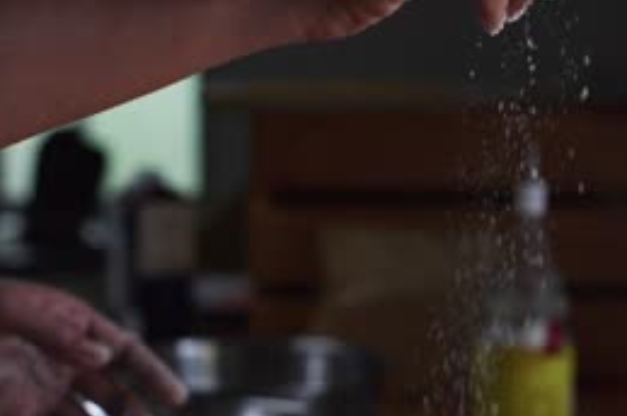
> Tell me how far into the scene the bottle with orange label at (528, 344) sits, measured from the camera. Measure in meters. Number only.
1.898
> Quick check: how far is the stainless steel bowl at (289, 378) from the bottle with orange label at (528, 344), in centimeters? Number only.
25.7
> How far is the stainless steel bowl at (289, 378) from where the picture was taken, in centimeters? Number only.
201.5
